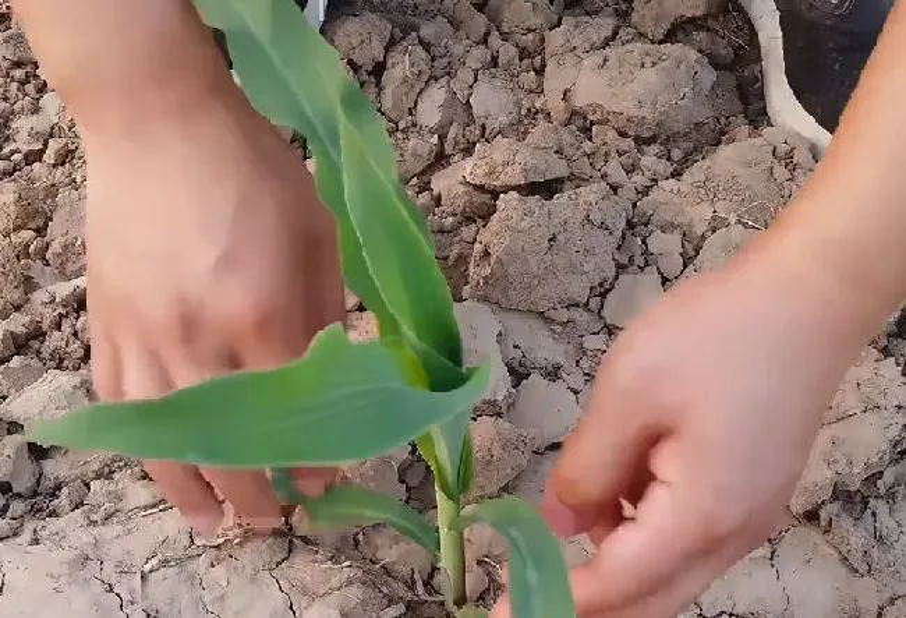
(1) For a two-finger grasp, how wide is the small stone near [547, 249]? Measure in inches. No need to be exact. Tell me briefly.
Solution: To fit around the small stone near [547, 249], the fingers should spread 2 inches.
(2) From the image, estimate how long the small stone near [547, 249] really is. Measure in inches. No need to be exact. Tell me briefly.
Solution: In real life, the small stone near [547, 249] is about 3 inches long.
